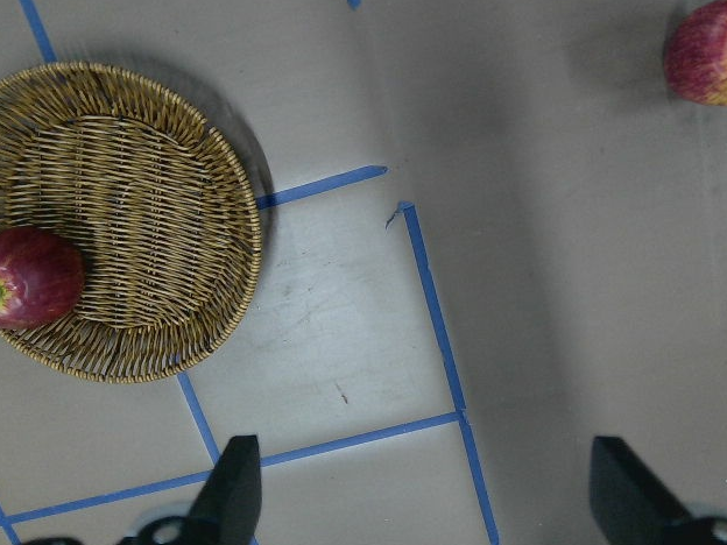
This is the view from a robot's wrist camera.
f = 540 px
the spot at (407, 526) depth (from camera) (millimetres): 524
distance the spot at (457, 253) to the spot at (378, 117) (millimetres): 128
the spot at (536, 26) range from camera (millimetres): 404
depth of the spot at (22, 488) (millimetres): 518
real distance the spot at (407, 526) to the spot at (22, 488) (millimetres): 372
